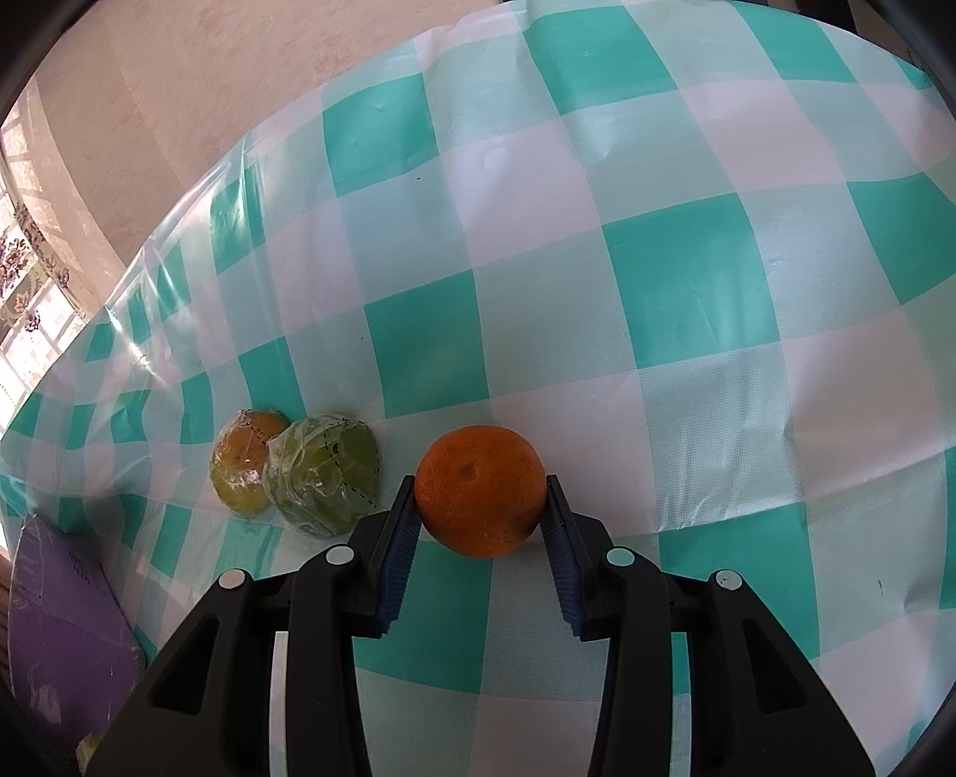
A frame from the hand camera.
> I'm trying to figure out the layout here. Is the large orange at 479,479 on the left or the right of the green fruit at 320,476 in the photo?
right
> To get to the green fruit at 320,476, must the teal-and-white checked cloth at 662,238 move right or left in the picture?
left
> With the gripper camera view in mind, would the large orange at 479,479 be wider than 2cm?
yes
